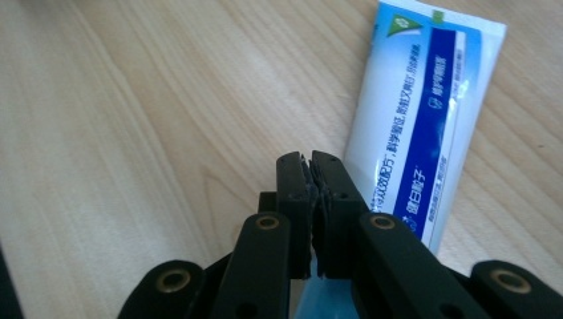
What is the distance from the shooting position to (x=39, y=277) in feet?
0.430

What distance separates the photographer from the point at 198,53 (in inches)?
6.08

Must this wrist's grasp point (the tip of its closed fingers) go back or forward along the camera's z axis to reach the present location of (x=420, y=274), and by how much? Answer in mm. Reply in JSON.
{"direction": "back", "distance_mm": 59}

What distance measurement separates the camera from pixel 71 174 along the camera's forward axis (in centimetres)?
14.3

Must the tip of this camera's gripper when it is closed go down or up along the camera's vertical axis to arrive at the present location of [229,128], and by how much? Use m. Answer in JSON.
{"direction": "up", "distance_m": 0.022}

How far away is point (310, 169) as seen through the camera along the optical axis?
0.327ft

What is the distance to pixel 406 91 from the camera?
127 millimetres

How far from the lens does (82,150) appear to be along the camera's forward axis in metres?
0.146

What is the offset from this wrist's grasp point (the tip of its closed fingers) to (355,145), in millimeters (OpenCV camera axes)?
(22, -12, 8)

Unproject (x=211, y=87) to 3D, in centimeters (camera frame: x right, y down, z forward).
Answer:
(-3.5, -3.7, 14.8)

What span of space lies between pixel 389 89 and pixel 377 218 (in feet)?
0.250

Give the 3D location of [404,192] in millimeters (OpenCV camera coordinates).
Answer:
(43, 11, 99)

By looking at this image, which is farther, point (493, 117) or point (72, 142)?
point (72, 142)

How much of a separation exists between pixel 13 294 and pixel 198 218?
0.090m

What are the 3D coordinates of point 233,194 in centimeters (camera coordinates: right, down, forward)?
(-2.2, 1.6, 13.1)

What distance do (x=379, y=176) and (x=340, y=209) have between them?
0.032 metres

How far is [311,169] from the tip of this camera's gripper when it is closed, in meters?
0.013

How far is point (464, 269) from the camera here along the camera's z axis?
113 mm

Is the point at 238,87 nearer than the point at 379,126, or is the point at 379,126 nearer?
the point at 379,126

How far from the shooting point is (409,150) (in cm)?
11.8

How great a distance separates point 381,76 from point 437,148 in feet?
0.130

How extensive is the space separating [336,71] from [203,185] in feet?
0.278

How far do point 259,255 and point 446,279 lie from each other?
1.38 inches

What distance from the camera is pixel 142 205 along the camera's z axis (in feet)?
0.442

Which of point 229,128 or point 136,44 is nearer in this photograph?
point 229,128
